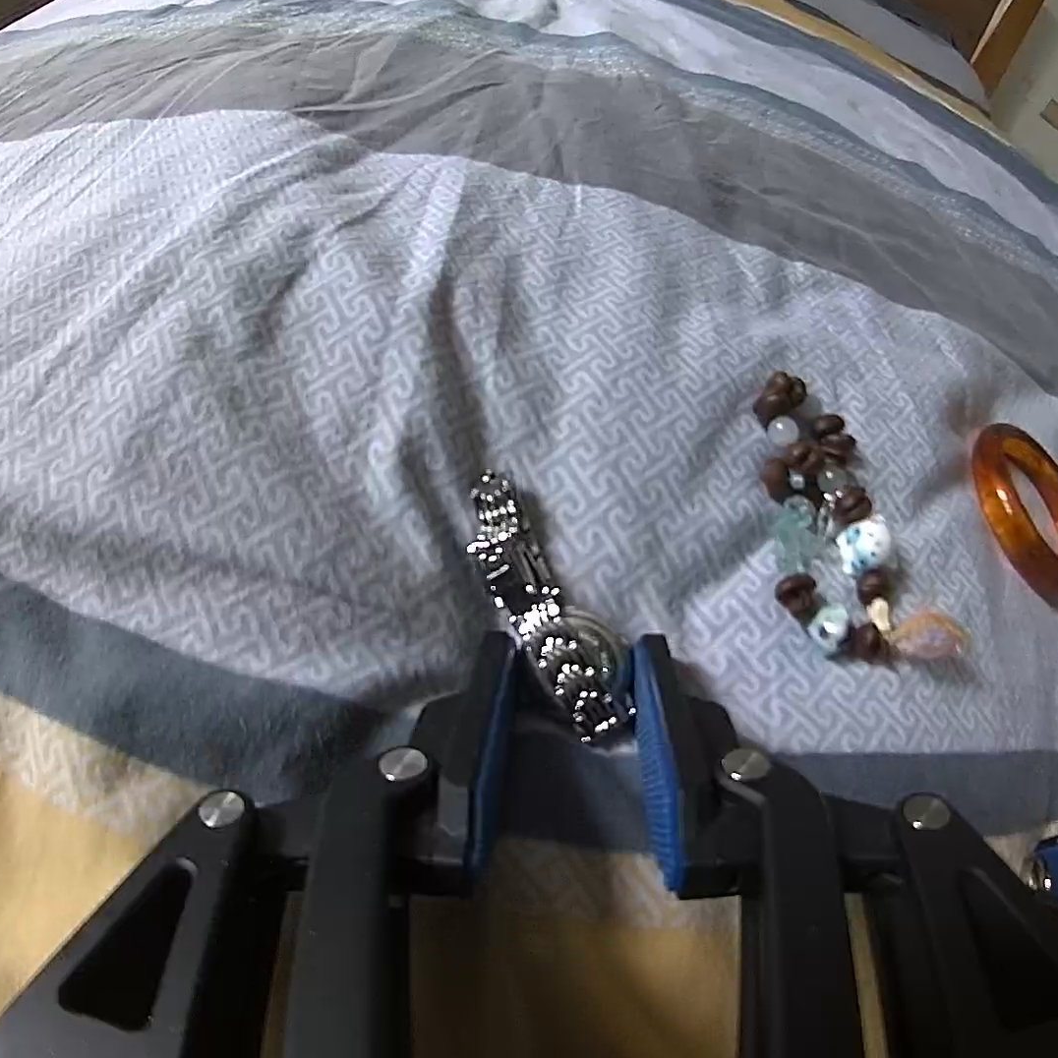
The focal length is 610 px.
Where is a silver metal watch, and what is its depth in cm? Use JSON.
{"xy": [576, 654], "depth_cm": 10.8}
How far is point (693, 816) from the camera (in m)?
0.07
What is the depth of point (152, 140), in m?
0.16
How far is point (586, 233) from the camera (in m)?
0.18
